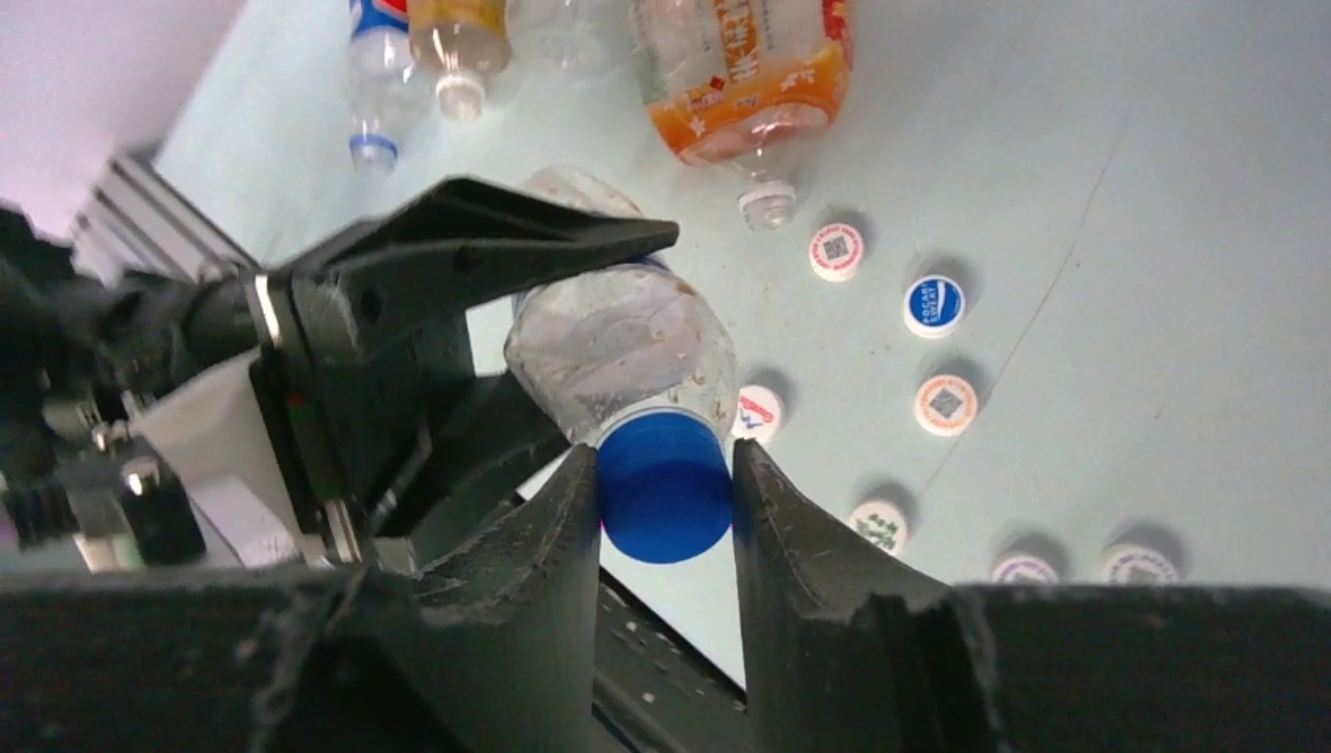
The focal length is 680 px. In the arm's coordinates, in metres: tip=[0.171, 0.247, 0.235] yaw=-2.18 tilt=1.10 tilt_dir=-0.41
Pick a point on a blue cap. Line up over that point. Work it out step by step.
Blue cap: pixel (666, 471)
Spot straight below the gripper: (668, 458)
Gap right in the image: about 0.007 m
Gap up in the image: about -0.003 m
Image right, in the arm's axes = (cos(yaw), sin(yaw)) = (cos(-2.18), sin(-2.18)) = (-0.572, -0.820)
Image up, in the arm's axes = (-sin(yaw), cos(yaw)) = (0.820, -0.572)
Move = gap right * image right + gap up * image up = 0.007 * (-0.572, -0.820) + (-0.003) * (0.820, -0.572) = (-0.006, -0.004) m
New position = tip + move = (0.171, 0.247) + (-0.006, -0.004) = (0.165, 0.243) m
Distance to move = sqrt((-0.006)^2 + (-0.004)^2) = 0.007 m
Lined up before moving (within 0.02 m)? 0.007 < 0.02, so yes
